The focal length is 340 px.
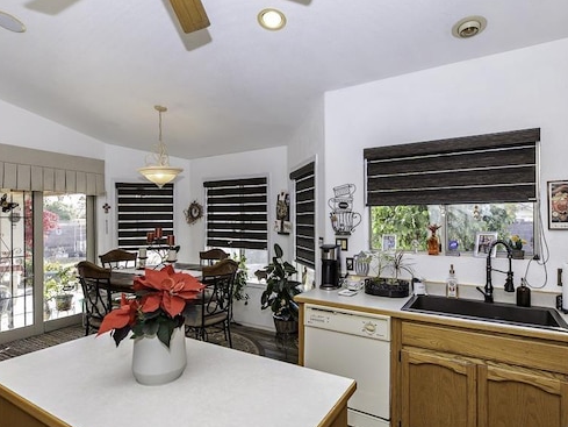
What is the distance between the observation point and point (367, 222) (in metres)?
2.92

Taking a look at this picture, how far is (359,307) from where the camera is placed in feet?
7.30

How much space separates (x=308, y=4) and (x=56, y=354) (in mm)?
2251

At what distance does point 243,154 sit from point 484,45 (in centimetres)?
331

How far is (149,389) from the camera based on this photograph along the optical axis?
1.12 meters

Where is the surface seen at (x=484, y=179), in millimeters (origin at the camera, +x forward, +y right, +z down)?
(2473, 1451, -241)

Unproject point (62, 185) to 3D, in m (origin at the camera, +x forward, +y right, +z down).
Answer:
(4.32, -2.84, -0.35)

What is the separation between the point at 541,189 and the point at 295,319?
93.7 inches

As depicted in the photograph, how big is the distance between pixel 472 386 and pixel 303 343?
1.08 metres

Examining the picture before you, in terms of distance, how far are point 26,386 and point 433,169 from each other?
8.94 ft

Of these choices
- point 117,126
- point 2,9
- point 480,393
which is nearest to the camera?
point 480,393

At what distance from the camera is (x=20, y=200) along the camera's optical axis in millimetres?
4146

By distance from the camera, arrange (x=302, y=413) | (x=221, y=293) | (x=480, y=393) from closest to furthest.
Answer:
1. (x=302, y=413)
2. (x=480, y=393)
3. (x=221, y=293)

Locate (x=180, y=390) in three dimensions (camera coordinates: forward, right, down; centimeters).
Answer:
(111, -35, 59)

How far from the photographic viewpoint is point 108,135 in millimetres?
4640

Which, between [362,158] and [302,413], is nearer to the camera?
[302,413]

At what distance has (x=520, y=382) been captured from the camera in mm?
1781

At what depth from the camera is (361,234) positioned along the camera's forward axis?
2.94 metres

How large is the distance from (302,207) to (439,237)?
1601 millimetres

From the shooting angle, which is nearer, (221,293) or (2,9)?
(2,9)

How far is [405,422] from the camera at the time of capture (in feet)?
6.84

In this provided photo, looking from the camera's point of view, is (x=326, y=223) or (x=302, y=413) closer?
(x=302, y=413)

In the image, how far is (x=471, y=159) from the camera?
2.53 metres
